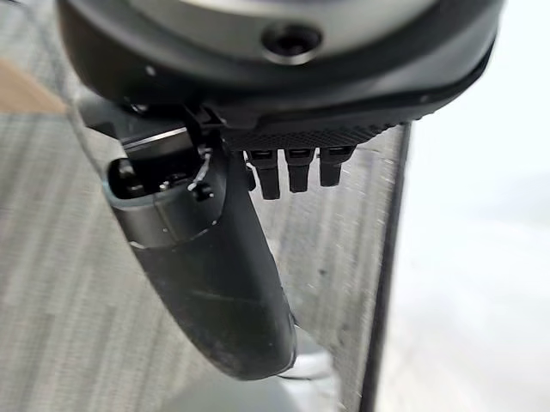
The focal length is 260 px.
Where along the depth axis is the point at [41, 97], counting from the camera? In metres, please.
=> 0.524 m
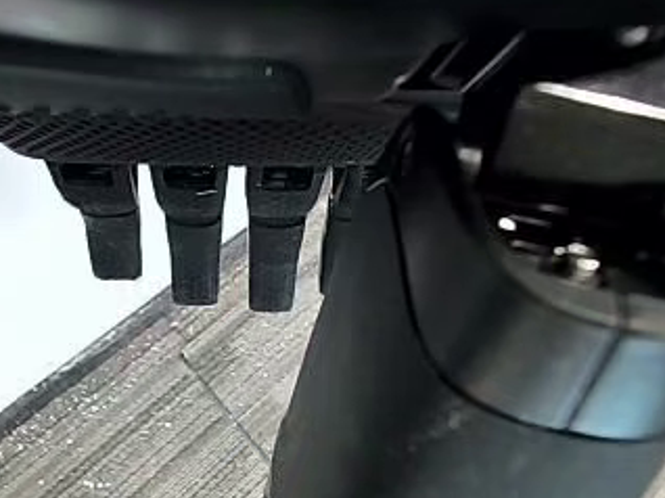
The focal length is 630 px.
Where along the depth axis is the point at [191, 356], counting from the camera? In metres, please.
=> 0.594 m
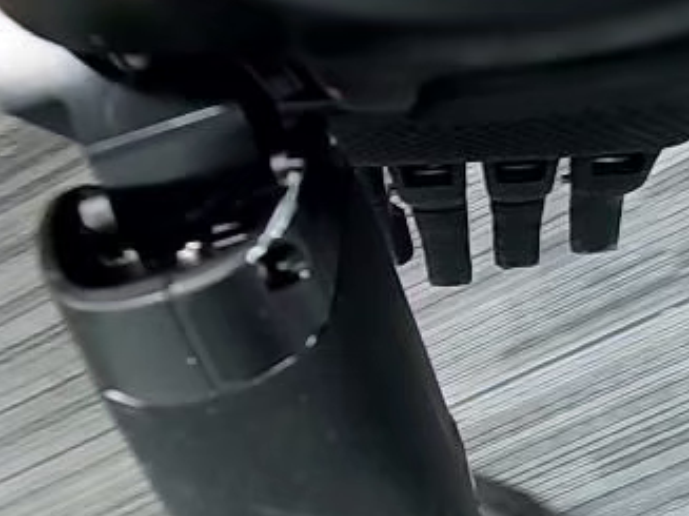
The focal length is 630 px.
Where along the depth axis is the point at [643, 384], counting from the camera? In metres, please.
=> 0.536 m
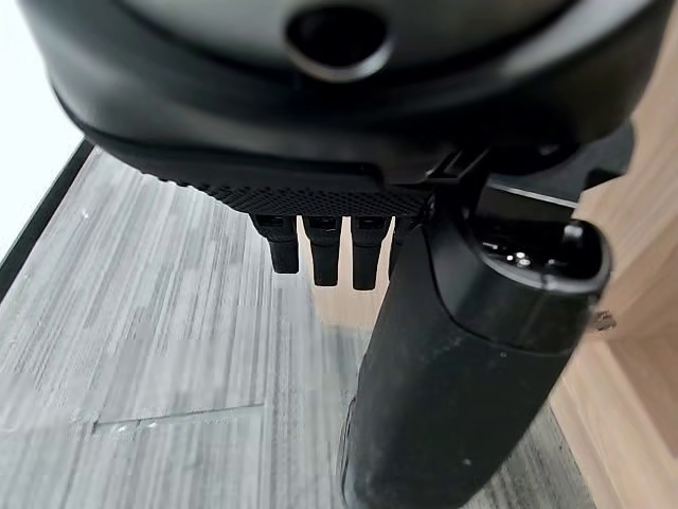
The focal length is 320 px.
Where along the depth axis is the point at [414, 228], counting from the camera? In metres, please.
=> 0.068 m
